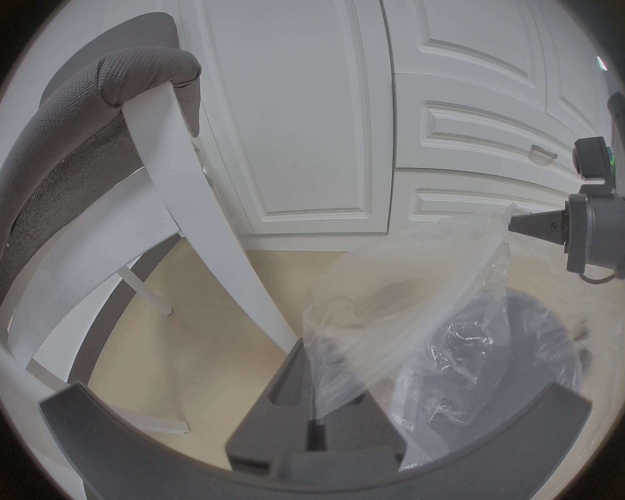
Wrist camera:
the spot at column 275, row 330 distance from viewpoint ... 18 cm.
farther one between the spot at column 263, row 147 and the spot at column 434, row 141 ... The spot at column 263, row 147.
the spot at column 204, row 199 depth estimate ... 8 cm.
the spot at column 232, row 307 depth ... 45 cm.
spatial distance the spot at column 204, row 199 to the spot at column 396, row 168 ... 37 cm.
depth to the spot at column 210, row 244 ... 9 cm.
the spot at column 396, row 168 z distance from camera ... 32 cm.
